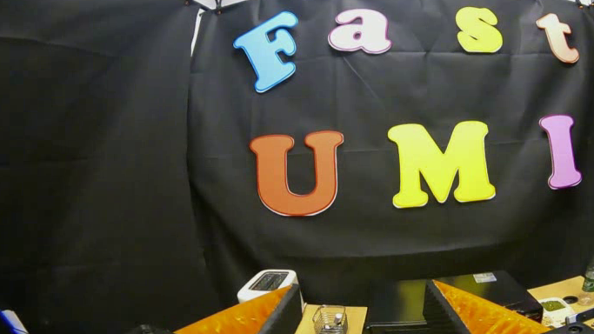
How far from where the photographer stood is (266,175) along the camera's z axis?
2.936 ft

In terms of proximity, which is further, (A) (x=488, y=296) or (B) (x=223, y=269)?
(B) (x=223, y=269)

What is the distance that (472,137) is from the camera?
719mm

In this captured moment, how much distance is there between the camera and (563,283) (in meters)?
0.47

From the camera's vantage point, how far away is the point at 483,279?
1.450 ft

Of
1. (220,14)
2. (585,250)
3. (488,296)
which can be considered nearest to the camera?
(488,296)

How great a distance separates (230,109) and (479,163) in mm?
845

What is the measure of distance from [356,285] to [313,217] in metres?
0.28

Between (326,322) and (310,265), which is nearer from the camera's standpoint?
(326,322)

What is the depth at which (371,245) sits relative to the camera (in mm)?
767

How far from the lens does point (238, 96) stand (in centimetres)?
95.3

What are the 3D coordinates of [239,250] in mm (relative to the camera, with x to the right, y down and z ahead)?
(-211, 320, 914)

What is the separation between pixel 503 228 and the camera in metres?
0.65

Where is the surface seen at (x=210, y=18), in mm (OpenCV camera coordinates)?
(-419, -707, 1007)

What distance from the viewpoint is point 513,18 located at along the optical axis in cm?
68.8

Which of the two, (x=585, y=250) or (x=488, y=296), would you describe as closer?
(x=488, y=296)

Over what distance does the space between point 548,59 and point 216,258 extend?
4.842 feet

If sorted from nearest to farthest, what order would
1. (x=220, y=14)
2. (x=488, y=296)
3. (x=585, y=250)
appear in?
(x=488, y=296), (x=585, y=250), (x=220, y=14)

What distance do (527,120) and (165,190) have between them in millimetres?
1203

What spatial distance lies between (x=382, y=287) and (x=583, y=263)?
830 mm

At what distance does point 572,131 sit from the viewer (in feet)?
1.89

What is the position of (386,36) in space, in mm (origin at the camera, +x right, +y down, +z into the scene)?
(290, -533, 848)

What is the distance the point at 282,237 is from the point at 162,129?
0.55 metres
